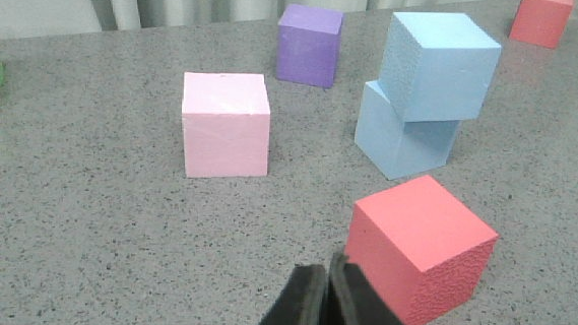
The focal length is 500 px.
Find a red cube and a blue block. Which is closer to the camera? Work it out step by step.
Red cube: pixel (544, 6), depth: about 64.9 cm
Blue block: pixel (439, 64), depth: about 34.3 cm
Compare the depths: 34.3 < 64.9
Closer: blue block
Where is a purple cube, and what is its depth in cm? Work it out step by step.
Position in the image: (310, 30)
Endpoints: (302, 82), (313, 7)
Apparent size = sqrt((313 - 302)^2 + (82 - 7)^2) = 76 px
Physical size: about 8.0 cm
Depth = focal length * physical size / apparent size = 500 * 8.0 / 76 = 52.6 cm
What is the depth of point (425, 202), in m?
0.303
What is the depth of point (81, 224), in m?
0.338
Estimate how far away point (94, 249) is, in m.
0.323
